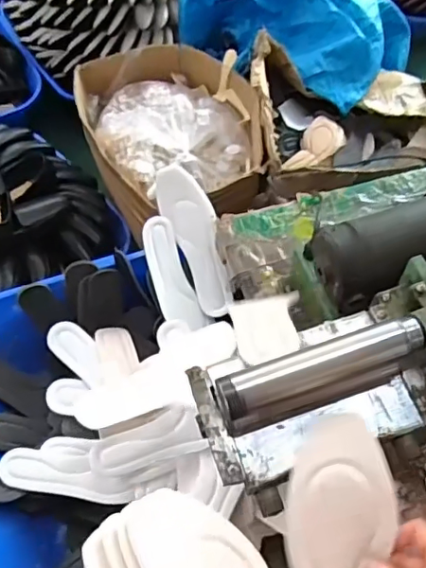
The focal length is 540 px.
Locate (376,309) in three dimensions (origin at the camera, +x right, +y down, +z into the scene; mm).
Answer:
(156, 24, 509)

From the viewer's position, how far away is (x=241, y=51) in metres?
1.419

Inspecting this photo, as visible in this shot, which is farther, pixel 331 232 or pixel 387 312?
pixel 331 232

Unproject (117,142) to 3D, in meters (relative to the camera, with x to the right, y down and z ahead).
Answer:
(-0.214, -0.317, 1.277)

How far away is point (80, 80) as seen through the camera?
1331mm

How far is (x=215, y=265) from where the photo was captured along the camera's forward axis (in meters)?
0.905

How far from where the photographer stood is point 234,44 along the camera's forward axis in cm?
145.5

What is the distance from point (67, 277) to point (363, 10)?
1.064 meters

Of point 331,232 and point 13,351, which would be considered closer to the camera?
point 331,232

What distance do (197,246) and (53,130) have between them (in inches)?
42.87

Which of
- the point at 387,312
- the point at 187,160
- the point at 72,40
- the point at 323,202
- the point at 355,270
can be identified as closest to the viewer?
the point at 387,312

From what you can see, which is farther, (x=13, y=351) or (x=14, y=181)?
(x=14, y=181)

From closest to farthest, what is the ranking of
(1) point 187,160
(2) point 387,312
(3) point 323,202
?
(2) point 387,312 < (3) point 323,202 < (1) point 187,160

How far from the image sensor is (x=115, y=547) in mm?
331

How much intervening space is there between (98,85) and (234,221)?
712 mm

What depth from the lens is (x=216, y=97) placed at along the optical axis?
1.390 m

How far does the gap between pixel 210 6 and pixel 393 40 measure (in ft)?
1.824

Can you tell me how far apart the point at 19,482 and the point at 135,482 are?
6.47 inches

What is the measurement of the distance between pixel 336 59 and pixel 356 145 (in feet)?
0.672

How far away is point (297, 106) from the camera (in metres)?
1.426

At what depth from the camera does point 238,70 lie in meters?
1.381

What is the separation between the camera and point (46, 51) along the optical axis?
1700 mm

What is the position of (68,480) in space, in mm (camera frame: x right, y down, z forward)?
(-208, 283, 760)
